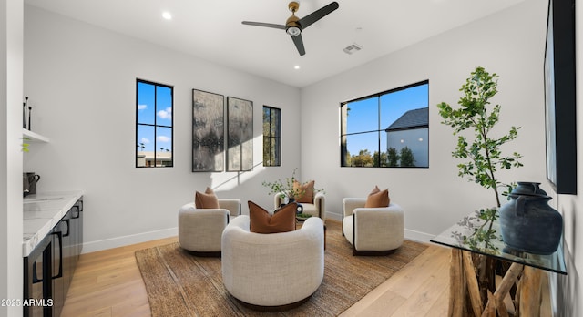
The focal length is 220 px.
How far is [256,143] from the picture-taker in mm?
4688

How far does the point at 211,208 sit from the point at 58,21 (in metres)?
3.05

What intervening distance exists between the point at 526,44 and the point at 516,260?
9.34 ft

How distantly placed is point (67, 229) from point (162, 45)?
2929mm

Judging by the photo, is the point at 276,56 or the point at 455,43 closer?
the point at 455,43

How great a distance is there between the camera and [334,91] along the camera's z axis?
4711mm

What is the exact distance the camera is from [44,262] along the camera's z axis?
4.37 ft

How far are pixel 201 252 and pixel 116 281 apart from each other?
849 mm

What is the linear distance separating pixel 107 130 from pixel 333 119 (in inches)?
152

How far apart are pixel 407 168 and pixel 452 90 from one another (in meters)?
1.25

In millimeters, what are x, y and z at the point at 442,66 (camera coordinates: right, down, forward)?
(2162, -1313, 3207)

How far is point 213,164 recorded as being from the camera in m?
4.05

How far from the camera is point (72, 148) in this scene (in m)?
2.89

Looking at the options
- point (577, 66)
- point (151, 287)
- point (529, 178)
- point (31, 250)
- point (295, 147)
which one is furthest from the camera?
point (295, 147)

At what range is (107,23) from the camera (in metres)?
3.00

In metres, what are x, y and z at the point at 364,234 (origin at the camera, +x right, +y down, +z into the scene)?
(0.91, 0.94, 2.77)

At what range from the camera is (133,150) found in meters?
3.31

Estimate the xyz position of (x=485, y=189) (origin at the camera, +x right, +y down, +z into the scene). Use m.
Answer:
(2.43, 0.39, 2.79)

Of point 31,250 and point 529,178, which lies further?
point 529,178

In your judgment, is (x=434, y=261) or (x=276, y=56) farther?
(x=276, y=56)

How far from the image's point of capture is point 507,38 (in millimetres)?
2672

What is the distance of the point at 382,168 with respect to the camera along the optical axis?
12.7 ft

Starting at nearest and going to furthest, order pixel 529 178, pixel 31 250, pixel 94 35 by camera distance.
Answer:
pixel 31 250
pixel 529 178
pixel 94 35
